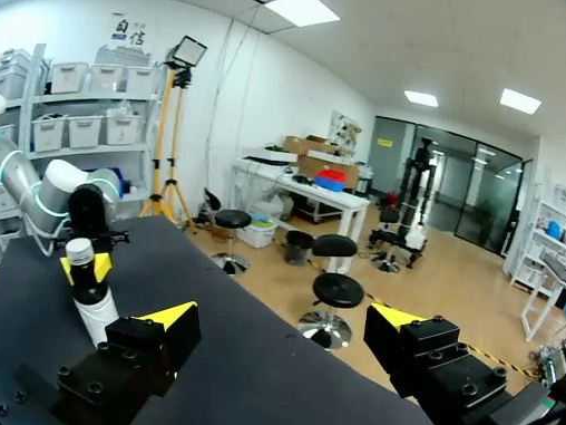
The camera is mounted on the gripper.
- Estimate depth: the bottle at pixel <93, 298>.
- 22.5 centimetres.
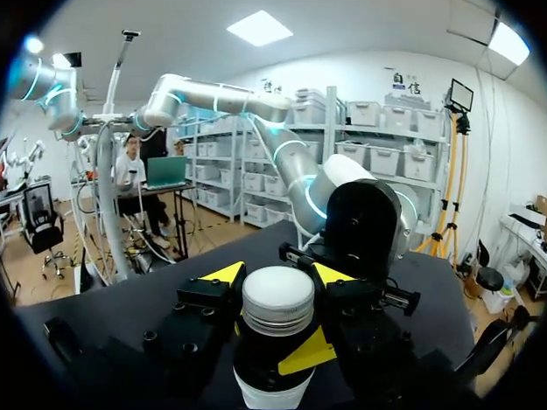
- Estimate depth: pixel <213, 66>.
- 256.2 centimetres.
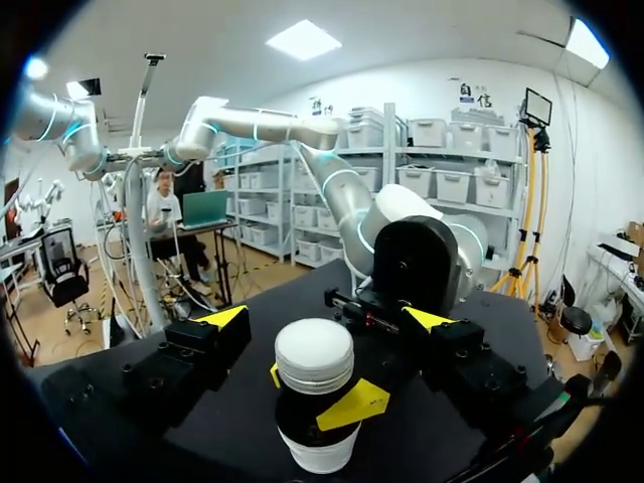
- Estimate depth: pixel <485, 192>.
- 123.5 centimetres.
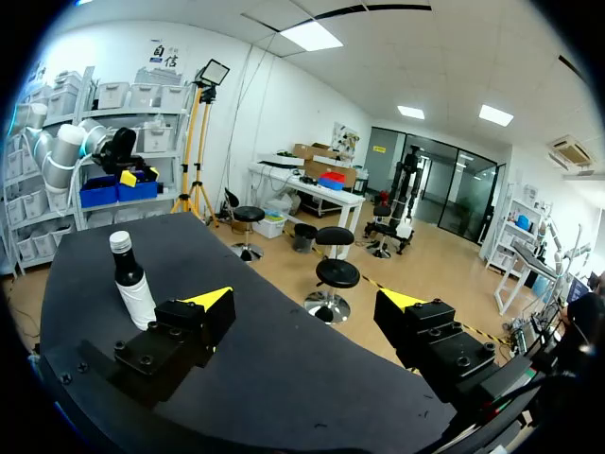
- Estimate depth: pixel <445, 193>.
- 474.0 centimetres.
